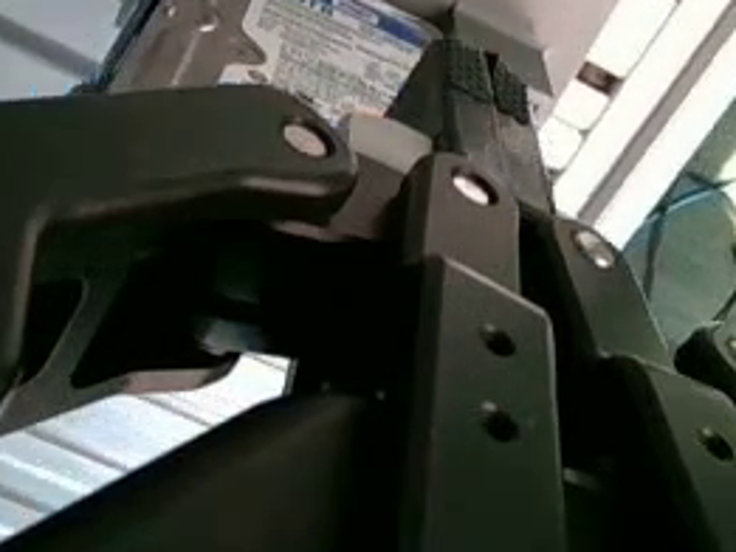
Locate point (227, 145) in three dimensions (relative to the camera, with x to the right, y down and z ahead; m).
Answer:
(-0.013, -0.013, 0.106)

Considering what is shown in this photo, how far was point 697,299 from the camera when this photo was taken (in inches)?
55.72

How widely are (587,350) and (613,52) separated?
0.904 feet

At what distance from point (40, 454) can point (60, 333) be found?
0.40 metres

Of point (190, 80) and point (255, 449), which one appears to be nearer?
point (255, 449)

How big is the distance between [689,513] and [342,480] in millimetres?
27

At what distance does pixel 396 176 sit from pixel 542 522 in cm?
5.8

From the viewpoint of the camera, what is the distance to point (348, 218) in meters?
0.12

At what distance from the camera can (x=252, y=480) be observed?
0.262ft

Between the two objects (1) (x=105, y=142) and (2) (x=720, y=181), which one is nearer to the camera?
(1) (x=105, y=142)

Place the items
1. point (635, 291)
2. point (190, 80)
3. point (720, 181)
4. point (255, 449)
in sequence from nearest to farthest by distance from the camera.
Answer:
point (255, 449)
point (635, 291)
point (190, 80)
point (720, 181)

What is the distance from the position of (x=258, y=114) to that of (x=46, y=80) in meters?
0.29

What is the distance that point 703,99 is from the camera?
37.4cm

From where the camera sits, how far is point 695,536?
0.09 m

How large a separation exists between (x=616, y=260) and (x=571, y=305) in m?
0.01

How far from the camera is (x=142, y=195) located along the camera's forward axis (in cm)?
9.6

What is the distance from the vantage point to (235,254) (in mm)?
109

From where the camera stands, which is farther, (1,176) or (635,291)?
(635,291)

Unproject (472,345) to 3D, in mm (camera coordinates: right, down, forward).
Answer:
(9, 6, 93)

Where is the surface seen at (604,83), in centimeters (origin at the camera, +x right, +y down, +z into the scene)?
(8.1, -6.6, 37.7)

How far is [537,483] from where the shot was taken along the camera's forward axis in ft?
0.27

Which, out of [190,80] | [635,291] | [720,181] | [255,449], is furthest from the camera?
[720,181]

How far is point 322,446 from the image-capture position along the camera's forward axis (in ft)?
0.28
